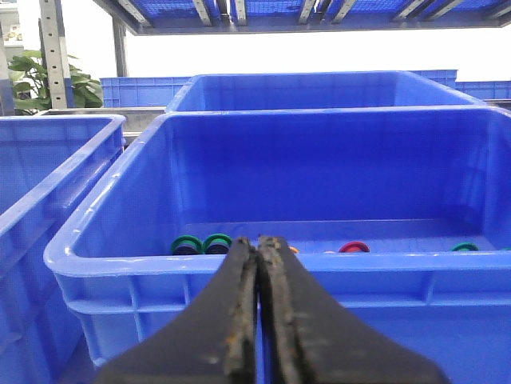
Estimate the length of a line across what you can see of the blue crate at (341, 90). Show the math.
Physical size: about 42.8 cm
Edge pixels: (177, 93), (447, 88)
Size in the image = sqrt((447 - 177)^2 + (93 - 88)^2) = 270 px
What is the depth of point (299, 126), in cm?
49.6
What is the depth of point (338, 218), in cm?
55.1
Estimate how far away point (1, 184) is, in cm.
52.9
